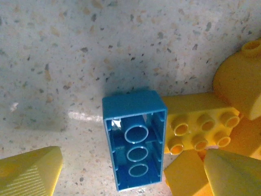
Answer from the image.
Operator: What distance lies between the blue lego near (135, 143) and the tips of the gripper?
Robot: 8 mm.
